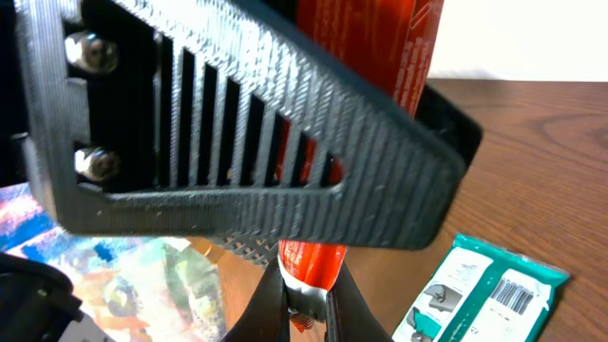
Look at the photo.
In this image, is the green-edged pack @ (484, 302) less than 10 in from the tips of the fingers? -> no
